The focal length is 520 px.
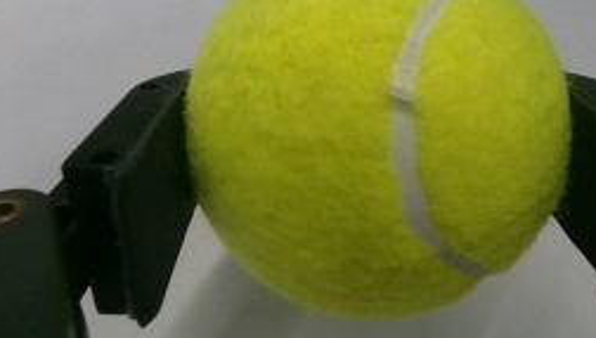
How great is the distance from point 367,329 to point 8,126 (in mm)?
119

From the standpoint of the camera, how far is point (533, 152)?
0.077m

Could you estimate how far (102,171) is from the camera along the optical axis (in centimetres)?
7.5

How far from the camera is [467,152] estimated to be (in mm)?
73

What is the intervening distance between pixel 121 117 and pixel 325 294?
46mm

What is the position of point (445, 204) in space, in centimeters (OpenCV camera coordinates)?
(2.2, 0.5, 7.5)

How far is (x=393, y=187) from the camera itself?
7.5cm

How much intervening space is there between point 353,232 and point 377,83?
0.076ft

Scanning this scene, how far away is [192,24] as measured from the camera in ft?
0.587

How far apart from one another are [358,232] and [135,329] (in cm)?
7.7

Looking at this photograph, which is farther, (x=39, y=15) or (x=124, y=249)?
(x=39, y=15)

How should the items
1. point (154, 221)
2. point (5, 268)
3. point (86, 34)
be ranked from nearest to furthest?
point (5, 268) < point (154, 221) < point (86, 34)

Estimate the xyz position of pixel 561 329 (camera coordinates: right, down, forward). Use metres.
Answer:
(0.072, 0.044, 0.136)

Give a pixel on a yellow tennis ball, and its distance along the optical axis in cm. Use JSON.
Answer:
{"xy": [379, 119], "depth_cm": 7.3}

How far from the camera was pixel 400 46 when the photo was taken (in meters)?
0.072

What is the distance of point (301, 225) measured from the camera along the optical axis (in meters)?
0.081

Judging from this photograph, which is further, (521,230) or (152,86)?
(152,86)

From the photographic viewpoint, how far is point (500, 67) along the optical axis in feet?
0.242
